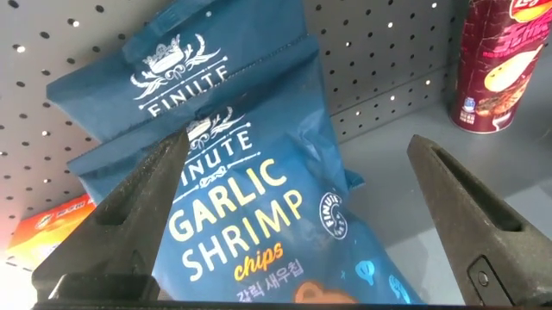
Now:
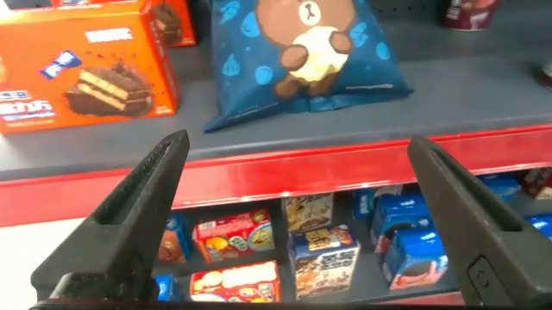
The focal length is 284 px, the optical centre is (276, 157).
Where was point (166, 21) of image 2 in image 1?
hidden
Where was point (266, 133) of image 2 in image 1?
out of view
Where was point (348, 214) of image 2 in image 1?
hidden
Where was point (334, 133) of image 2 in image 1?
out of view
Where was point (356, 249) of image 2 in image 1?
out of view
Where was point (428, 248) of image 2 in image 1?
out of view
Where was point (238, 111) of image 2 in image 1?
out of view
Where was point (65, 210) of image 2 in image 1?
out of view
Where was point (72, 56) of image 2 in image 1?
out of view
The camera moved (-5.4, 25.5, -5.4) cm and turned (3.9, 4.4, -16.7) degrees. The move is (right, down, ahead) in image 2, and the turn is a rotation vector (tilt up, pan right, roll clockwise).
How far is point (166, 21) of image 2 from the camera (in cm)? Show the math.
Same point in image 1: hidden, so can't triangulate
Depth ≈ 39.7 cm
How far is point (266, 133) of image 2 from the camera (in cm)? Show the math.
Same point in image 1: out of view, so can't triangulate
Depth ≈ 26.3 cm
